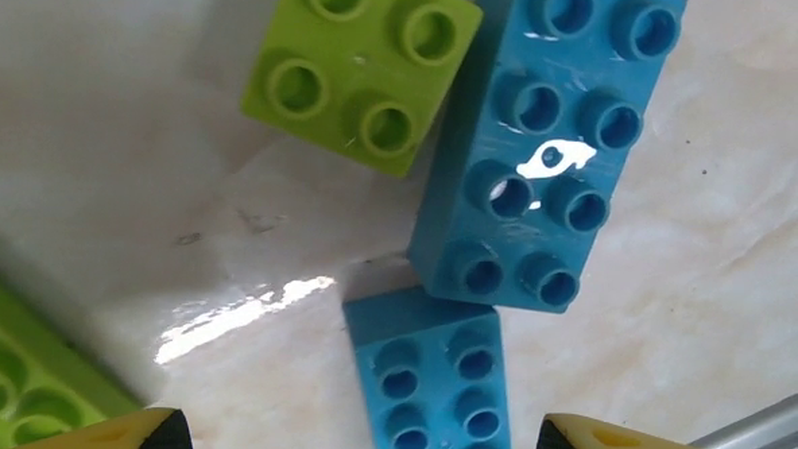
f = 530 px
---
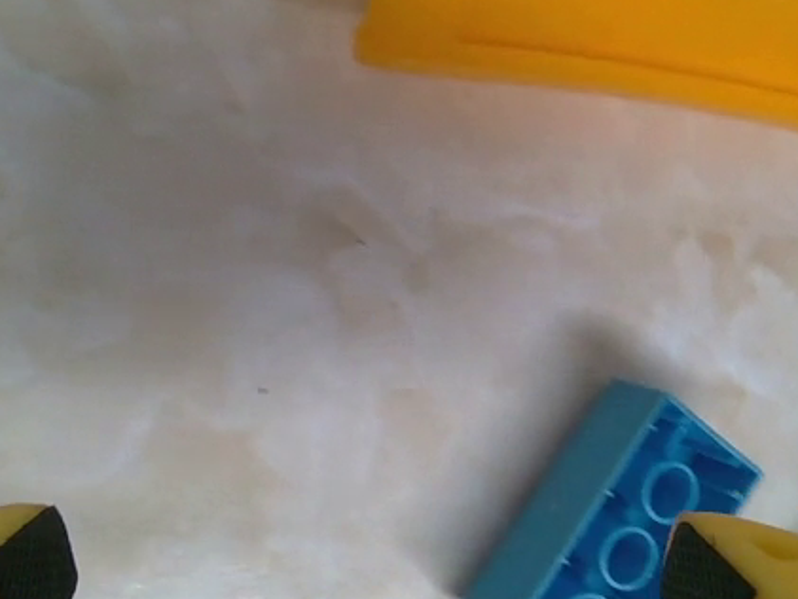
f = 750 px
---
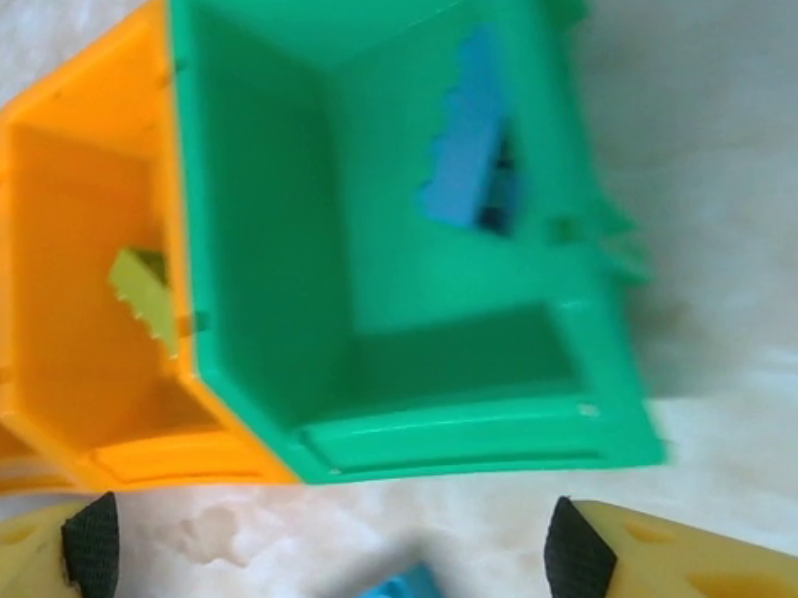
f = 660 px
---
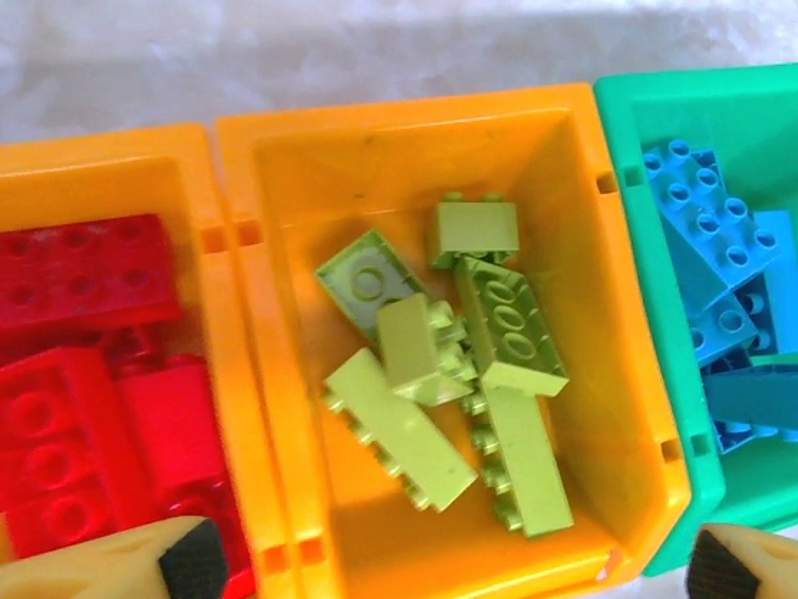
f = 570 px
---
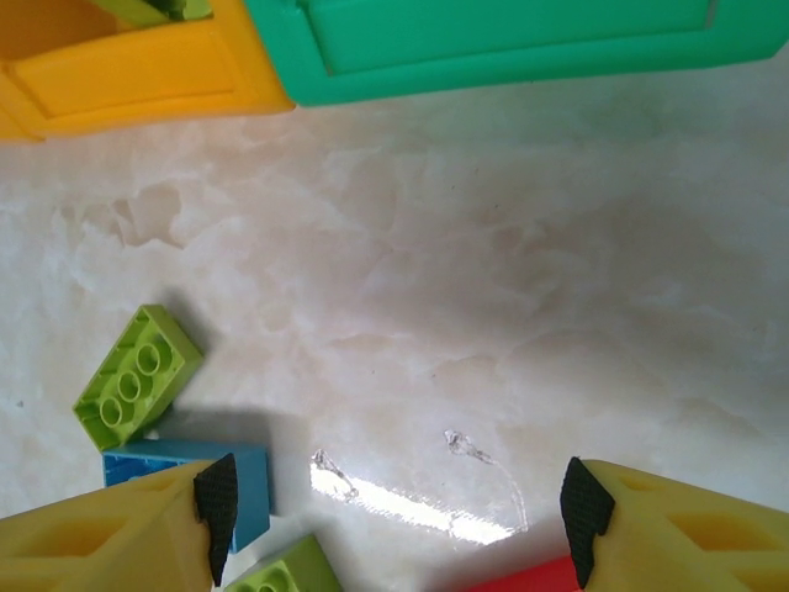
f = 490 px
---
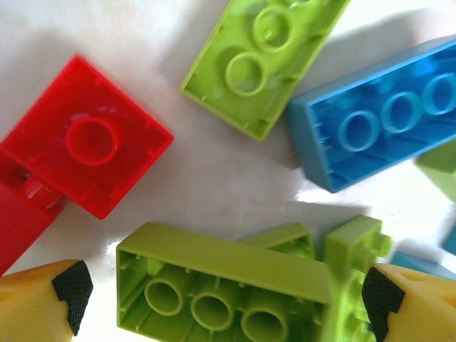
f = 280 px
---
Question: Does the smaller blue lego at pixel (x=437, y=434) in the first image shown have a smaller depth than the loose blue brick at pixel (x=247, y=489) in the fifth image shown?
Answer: Yes.

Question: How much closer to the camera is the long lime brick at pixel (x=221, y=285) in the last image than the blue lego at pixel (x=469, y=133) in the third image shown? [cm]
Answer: 11.9

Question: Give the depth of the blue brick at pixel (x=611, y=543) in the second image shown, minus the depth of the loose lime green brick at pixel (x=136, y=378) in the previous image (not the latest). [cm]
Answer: -4.3

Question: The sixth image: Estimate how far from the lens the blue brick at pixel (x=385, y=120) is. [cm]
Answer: 9.1

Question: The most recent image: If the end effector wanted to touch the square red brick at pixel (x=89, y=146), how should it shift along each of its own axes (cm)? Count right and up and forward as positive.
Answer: (-3.8, +4.5, +0.3)

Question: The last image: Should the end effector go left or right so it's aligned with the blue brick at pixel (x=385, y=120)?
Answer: right

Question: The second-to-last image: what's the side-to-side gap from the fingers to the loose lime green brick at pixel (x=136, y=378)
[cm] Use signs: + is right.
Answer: -10.5

